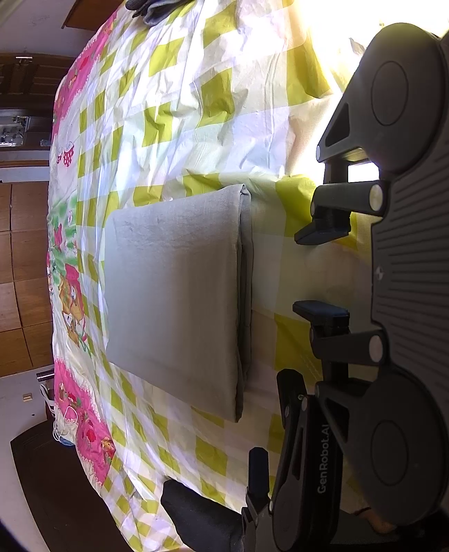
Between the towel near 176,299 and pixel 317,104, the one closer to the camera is pixel 317,104.
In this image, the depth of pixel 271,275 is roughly 0.20 metres.
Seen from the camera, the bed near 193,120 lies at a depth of 0.24 metres.
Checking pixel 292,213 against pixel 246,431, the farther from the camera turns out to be pixel 246,431.
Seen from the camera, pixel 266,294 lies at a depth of 0.20 metres.
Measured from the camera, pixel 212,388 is 0.22 metres away.
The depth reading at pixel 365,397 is 0.05 metres.
